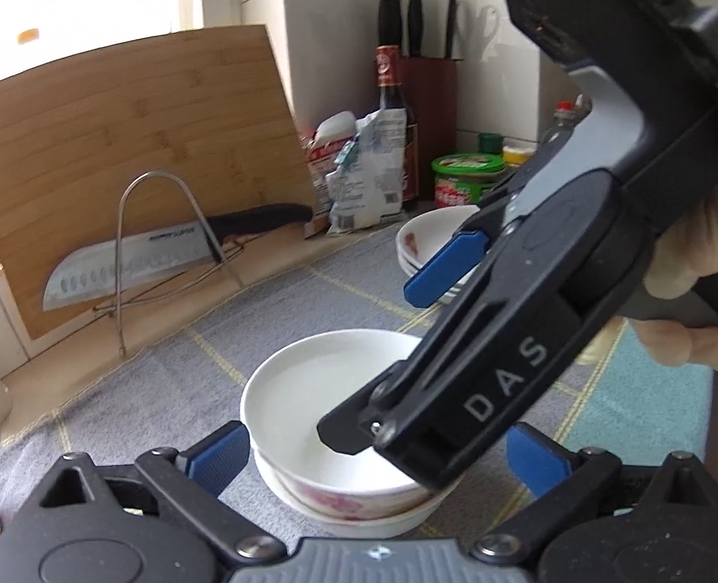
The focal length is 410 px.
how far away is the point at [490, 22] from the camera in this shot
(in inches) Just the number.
20.4
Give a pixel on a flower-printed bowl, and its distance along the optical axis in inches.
[351, 501], 5.5 in
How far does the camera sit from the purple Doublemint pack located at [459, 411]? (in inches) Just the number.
not found
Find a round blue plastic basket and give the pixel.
round blue plastic basket not found
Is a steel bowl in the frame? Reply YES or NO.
NO
